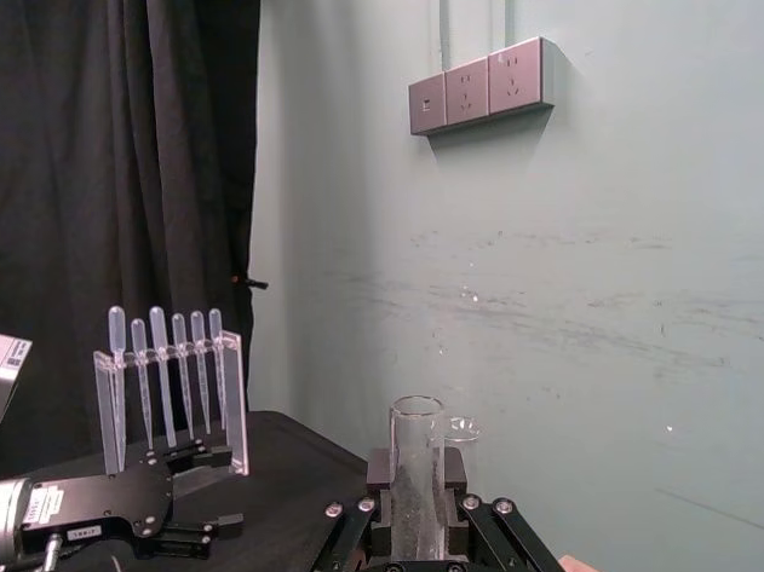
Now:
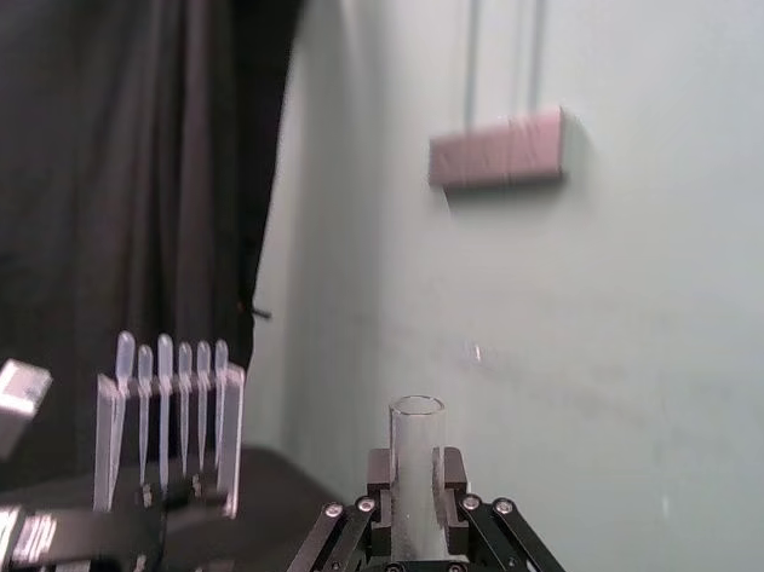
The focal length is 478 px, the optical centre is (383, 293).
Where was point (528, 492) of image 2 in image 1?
[535, 430]
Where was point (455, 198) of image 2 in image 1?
[439, 144]
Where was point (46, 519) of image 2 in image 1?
[53, 489]
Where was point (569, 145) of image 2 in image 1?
[550, 74]
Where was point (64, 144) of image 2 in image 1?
[34, 128]
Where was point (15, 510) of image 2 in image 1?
[20, 482]
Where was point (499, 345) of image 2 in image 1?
[495, 288]
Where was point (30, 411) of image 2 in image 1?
[13, 379]
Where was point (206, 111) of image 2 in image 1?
[174, 78]
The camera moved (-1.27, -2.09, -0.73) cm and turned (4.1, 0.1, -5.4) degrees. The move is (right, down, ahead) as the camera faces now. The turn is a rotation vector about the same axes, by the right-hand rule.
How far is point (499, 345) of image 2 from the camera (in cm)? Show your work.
Match in image 1: (495, 288)
Lens distortion: small
With the camera's turn undone = (495, 288) rotated by (-4.1, -0.1, 5.4) degrees = (493, 333)
Shift in y = 333 - 345 = -12 px
Pixels from centre = 333 - 293 = 40 px
Depth = (focal length * move down - pixels from centre * move ahead) / shift = (478 * (-2.09) - 40 * (-0.73)) / (-12) = (-999.02 - (-29.2)) / (-12) = -969.82 / (-12) = 80.8 cm
